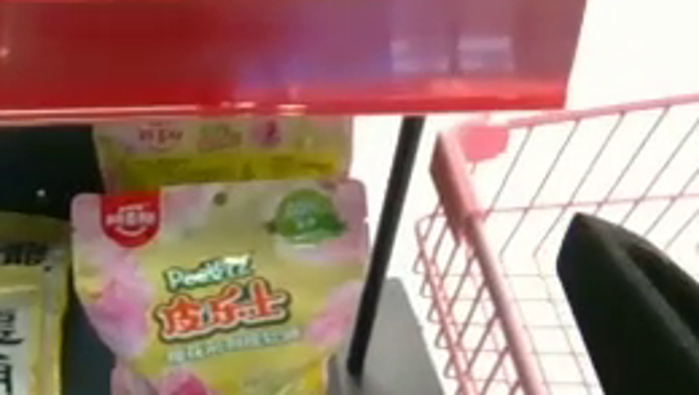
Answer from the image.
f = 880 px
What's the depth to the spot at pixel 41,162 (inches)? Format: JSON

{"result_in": 26.7}

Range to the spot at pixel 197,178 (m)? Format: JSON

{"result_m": 0.580}

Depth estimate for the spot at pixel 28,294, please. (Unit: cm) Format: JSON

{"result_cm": 62.4}

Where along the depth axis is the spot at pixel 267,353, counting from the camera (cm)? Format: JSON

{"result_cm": 55.2}

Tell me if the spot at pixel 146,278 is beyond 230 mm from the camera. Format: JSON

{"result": true}

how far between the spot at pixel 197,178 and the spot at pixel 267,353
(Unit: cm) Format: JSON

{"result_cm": 12.5}

